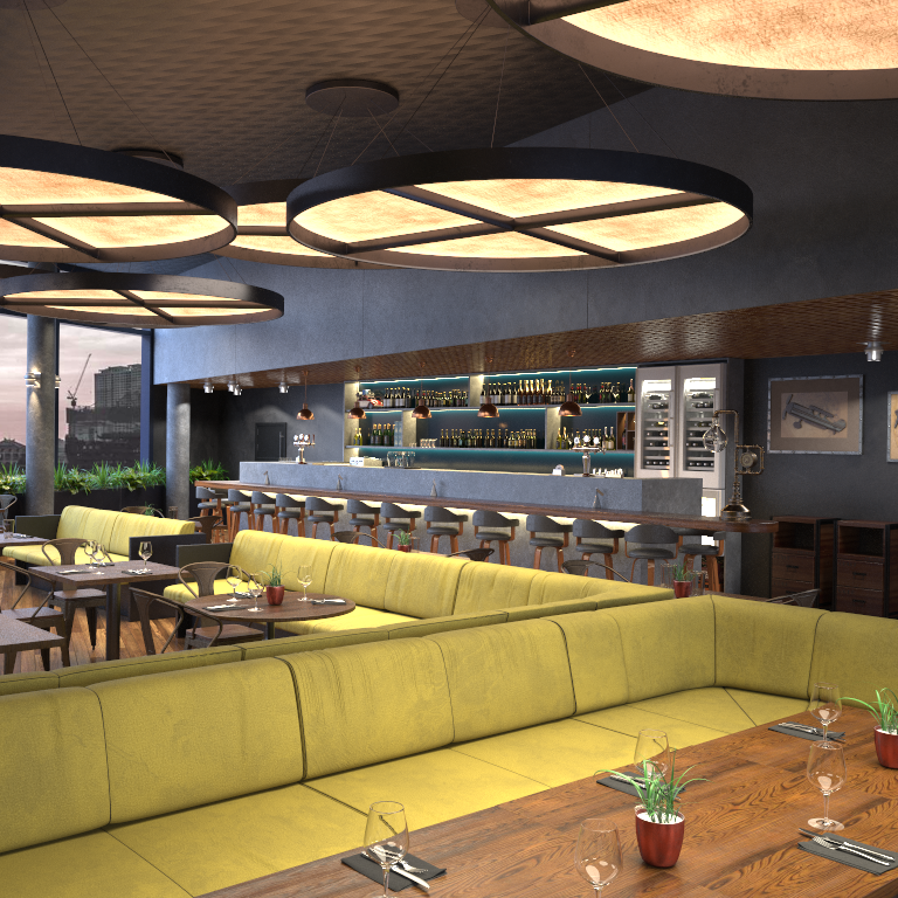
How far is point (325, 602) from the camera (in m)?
6.196
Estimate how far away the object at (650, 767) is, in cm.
274.7
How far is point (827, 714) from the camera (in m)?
3.279
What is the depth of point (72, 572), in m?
7.431
